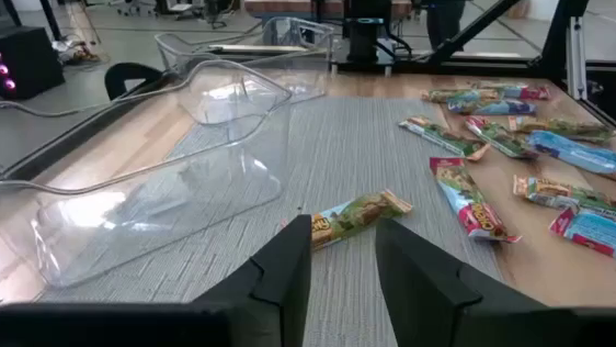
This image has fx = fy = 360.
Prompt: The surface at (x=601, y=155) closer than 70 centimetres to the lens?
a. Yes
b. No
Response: a. Yes

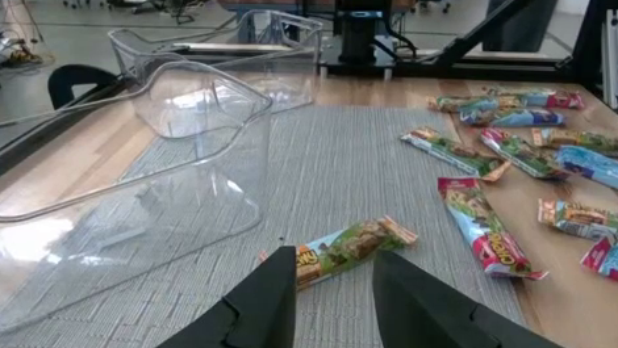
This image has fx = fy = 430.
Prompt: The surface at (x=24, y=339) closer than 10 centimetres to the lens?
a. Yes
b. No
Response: b. No

